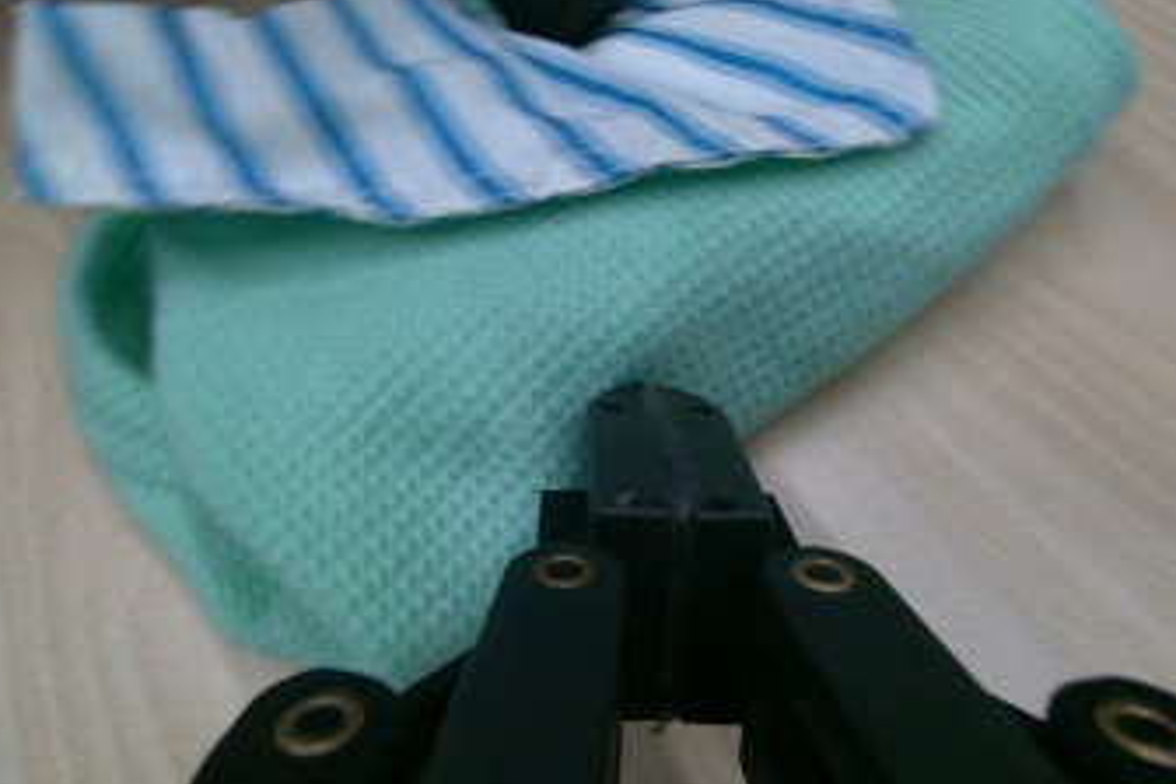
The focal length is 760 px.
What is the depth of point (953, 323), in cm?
12.8
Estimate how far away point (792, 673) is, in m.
0.061
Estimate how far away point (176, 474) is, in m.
0.124
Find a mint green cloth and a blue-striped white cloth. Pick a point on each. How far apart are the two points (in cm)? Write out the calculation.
Mint green cloth: pixel (341, 372), depth ≈ 10.5 cm
Blue-striped white cloth: pixel (365, 106), depth ≈ 11.9 cm
Offset in the image plane ≈ 4.2 cm
Depth offset = 11.9 − 10.5 = 1.4 cm
Straight-line distance = √(offset in the image plane² + depth offset²) = √(4.2² + 1.4²) = 4.4 cm
